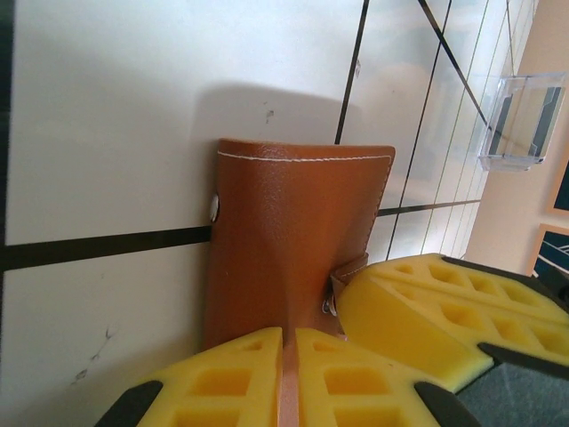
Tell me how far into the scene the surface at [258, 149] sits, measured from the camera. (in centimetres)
7.4 cm
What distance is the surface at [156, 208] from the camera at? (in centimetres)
7.1 cm
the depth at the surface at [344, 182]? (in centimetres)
9.7 cm
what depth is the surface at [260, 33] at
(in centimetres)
8.2 cm
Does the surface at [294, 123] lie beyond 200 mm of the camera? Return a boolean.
False
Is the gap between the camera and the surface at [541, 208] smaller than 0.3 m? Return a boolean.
False
